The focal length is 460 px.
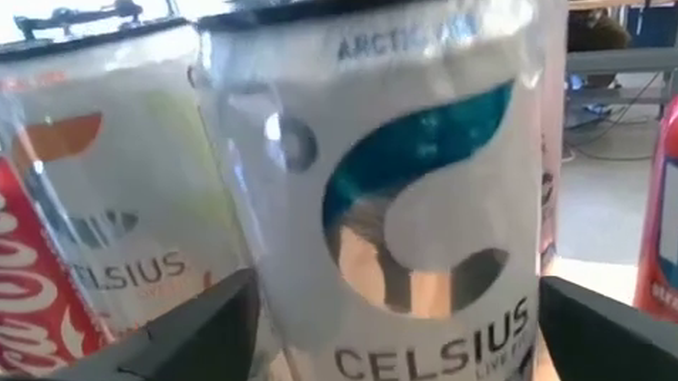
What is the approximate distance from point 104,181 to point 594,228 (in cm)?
232.0

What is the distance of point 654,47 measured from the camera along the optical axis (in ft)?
8.792

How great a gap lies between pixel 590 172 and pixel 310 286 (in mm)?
2872

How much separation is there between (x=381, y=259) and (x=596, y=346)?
0.047 meters

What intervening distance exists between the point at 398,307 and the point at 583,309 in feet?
0.131

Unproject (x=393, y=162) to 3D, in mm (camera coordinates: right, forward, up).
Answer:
(7, 63, 4)

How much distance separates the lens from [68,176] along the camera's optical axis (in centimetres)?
11.0

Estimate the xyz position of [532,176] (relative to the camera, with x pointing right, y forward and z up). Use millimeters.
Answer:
(32, 74, 2)

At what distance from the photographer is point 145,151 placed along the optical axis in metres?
0.110

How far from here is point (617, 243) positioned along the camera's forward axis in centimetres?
191.9

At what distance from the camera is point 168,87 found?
107mm

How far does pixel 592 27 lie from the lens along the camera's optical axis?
9.214 feet

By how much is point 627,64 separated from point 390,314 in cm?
312.9

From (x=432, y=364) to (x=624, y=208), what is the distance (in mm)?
2500

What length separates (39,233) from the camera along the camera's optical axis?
16.7cm

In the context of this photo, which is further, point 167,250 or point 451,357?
point 167,250

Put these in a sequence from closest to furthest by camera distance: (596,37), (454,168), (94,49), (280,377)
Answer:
(454,168), (94,49), (280,377), (596,37)

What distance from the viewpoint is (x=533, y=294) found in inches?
3.31

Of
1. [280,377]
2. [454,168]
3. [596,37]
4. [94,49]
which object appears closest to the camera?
[454,168]

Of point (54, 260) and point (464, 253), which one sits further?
point (54, 260)

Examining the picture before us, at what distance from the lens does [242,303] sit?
0.297 feet

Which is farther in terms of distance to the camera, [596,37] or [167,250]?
[596,37]

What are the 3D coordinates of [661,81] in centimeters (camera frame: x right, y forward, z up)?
(205.1, 282.6, 69.1)
